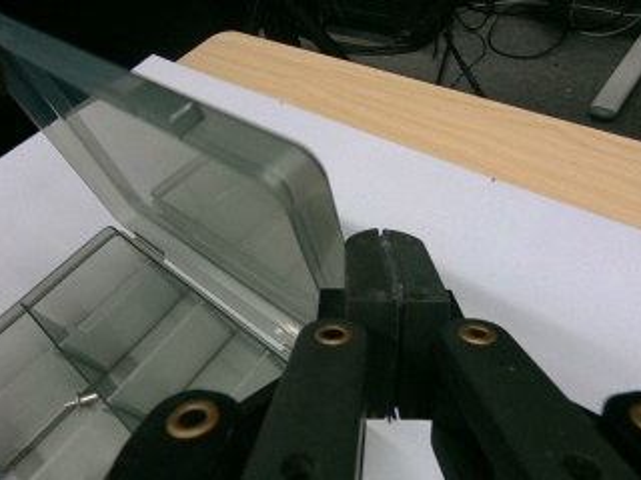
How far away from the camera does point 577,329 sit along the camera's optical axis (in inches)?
8.47

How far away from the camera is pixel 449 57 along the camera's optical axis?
4.735ft

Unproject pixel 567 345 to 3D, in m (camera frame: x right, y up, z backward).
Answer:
(0.125, -0.053, -0.212)

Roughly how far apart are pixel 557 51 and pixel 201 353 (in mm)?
1523

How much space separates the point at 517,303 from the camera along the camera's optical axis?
231mm

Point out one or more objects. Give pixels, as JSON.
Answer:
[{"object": "lid", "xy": [211, 201]}]

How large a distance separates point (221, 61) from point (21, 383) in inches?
15.13

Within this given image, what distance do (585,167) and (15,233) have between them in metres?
0.436

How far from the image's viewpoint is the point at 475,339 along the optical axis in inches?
2.81

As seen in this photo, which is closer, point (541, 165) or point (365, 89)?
point (541, 165)

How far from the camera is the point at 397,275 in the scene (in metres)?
0.090

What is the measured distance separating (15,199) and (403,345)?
40.6 cm

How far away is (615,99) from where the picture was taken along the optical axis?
1129 millimetres

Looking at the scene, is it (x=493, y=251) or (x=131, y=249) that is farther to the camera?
(x=131, y=249)

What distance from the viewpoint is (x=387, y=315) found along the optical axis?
3.15 inches

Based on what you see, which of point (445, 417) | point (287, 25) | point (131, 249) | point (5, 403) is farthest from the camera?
point (287, 25)

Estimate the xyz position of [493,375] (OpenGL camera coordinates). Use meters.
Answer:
(0.025, -0.020, -0.062)

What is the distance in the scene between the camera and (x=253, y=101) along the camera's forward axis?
0.399m
